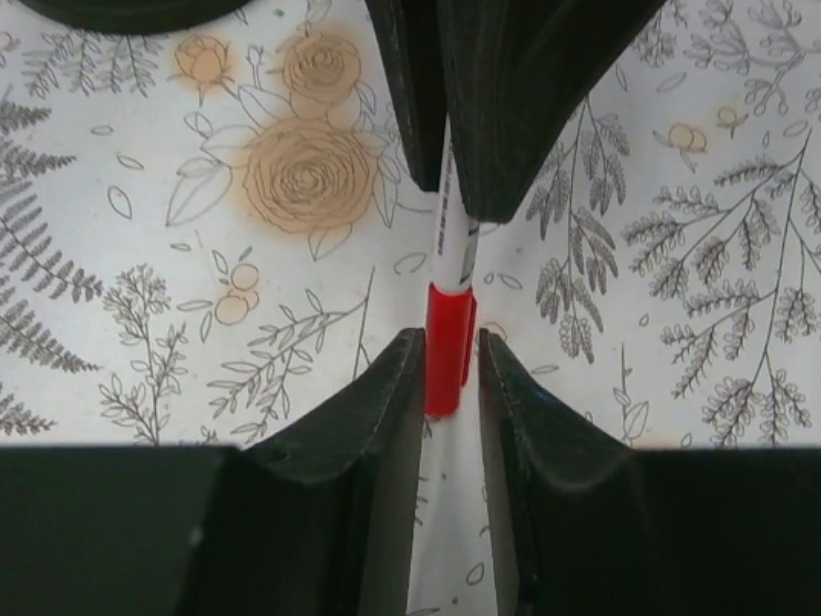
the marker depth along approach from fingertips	0.011 m
